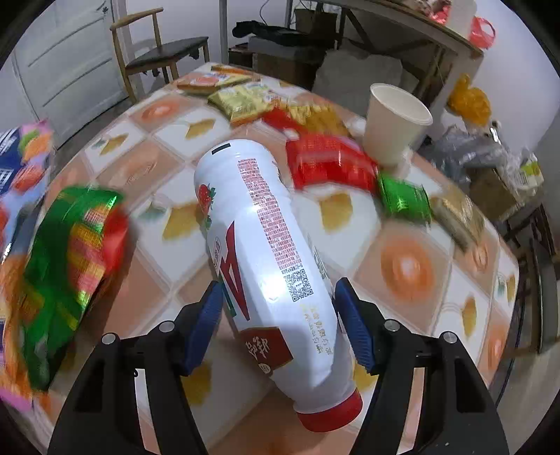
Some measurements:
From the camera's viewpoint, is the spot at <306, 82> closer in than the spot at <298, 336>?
No
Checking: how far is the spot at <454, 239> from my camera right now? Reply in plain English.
Measured from the camera, the spot at <454, 239> is 19.7 centimetres away.
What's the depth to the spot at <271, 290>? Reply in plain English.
The depth of the spot at <271, 290> is 10.0 centimetres.
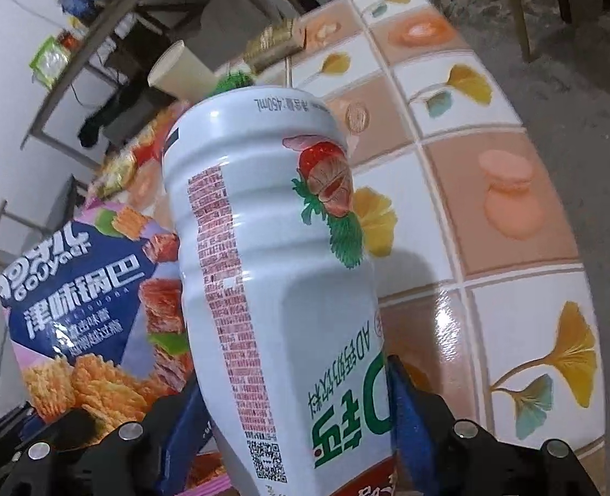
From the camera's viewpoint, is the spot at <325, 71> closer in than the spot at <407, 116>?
No
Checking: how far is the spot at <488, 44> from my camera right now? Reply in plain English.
Measured from the camera, the spot at <488, 44> is 81.3 centimetres away.
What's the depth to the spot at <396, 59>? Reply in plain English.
The depth of the spot at <396, 59> is 25.6 centimetres.
